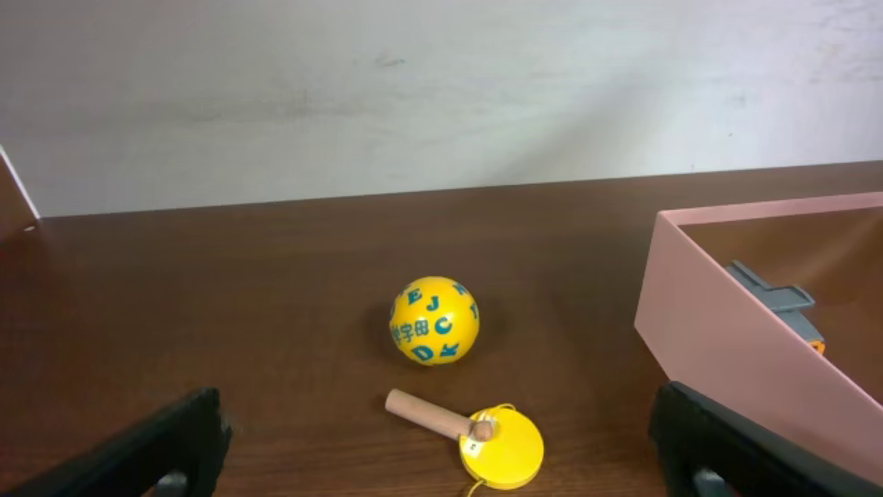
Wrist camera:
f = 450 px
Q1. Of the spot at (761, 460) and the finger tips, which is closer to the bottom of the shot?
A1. The spot at (761, 460) is closer to the bottom edge than the finger tips.

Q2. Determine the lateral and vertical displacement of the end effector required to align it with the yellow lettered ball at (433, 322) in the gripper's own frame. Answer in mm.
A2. You'd move 7 mm to the left and 114 mm down.

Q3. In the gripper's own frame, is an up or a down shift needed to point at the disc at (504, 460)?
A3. To aim directly at the disc at (504, 460), the end effector must shift, in its own frame, down.

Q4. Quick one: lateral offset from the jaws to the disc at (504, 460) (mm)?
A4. My estimate is 35 mm to the right.

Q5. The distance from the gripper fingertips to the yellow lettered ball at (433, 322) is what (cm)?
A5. Roughly 22.4 cm.

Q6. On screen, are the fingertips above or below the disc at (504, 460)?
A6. The fingertips appear above the disc at (504, 460) in the shot.

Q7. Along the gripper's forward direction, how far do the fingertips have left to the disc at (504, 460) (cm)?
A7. I'd say 10.6 cm.

